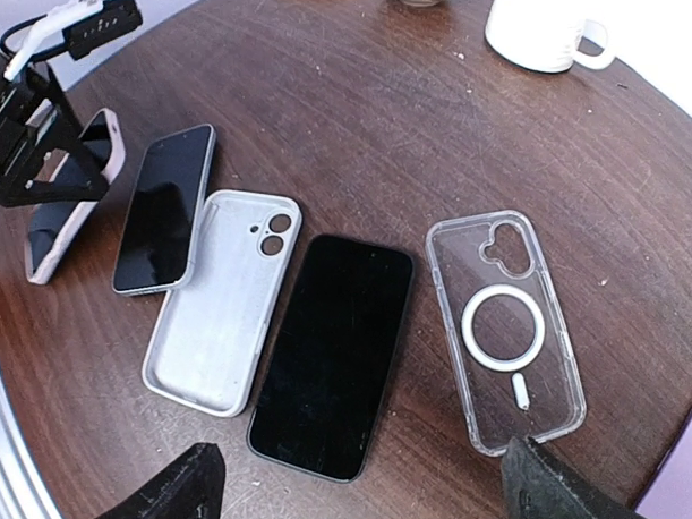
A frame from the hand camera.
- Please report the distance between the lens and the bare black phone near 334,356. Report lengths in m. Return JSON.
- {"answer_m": 0.22}
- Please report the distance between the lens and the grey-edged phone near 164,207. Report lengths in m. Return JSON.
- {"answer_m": 0.27}
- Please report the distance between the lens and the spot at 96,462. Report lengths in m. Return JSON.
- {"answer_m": 0.20}
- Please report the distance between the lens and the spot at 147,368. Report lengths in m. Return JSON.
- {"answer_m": 0.22}
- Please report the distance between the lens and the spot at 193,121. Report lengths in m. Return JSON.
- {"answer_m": 0.32}
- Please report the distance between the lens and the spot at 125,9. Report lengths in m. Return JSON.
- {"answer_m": 0.18}
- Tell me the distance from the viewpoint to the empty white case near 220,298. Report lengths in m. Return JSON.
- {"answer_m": 0.25}
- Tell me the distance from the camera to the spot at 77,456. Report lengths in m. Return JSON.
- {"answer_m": 0.21}
